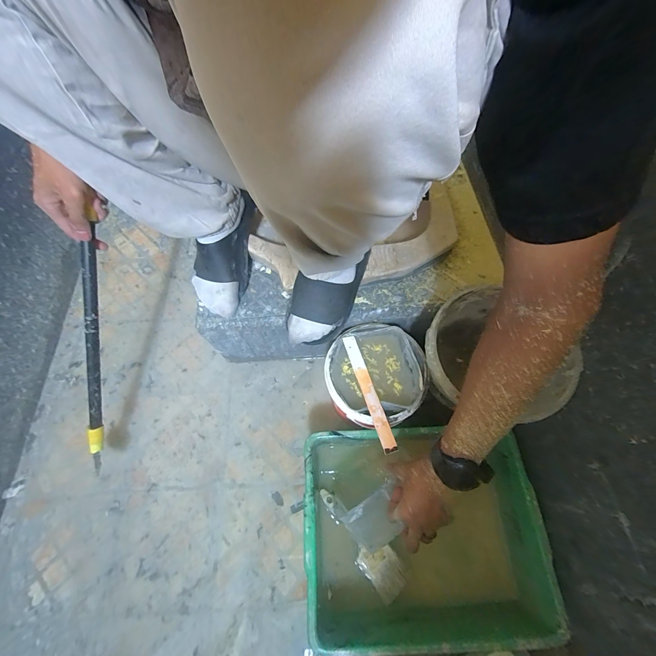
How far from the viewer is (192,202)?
45.3 cm

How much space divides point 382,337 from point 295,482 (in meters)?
0.36

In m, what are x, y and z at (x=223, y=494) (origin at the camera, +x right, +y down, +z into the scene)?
(-0.221, 0.351, 0.623)

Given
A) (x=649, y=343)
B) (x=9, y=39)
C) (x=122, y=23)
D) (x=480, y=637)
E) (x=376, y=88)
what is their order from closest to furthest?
(x=376, y=88), (x=9, y=39), (x=122, y=23), (x=649, y=343), (x=480, y=637)

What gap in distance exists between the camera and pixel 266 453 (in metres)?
0.66

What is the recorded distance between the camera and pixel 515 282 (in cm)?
24.9

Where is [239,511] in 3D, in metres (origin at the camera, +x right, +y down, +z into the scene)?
(-0.184, 0.379, 0.612)

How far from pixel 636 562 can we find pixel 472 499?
25.2 cm

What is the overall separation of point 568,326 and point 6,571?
99.4 cm

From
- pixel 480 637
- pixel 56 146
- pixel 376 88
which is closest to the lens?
pixel 376 88

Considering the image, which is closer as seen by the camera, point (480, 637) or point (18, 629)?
point (480, 637)

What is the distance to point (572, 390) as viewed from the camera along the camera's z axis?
419mm

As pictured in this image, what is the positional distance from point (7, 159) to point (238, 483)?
89.6 centimetres

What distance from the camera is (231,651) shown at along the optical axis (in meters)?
0.52

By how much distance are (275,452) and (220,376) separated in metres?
0.23

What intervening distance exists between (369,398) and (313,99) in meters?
0.46

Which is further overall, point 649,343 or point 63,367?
point 63,367

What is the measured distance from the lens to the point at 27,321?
0.69 m

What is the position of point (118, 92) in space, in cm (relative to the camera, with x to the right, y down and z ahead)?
(-21.7, -24.4, 30.7)

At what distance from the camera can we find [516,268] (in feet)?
0.78

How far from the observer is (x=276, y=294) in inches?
23.44

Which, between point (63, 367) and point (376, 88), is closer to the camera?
point (376, 88)

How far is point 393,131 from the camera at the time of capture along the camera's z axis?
116 mm
